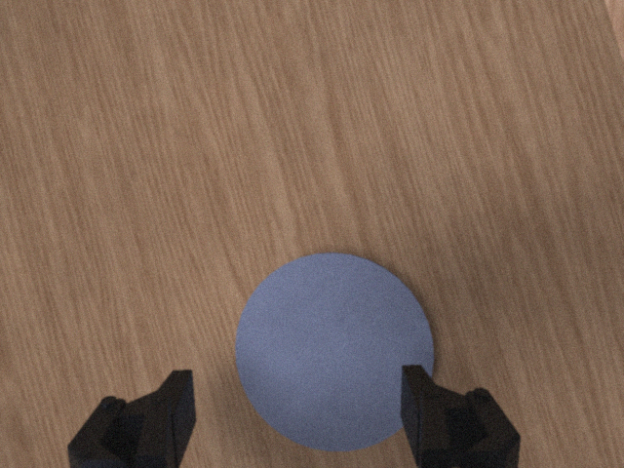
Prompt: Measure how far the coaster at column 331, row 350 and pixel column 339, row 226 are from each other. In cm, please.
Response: 6.3 cm

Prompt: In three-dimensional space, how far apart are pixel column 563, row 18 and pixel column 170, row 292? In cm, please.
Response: 24.0 cm

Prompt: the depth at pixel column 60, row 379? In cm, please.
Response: 28.5 cm

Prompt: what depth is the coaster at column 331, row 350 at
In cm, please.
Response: 25.8 cm

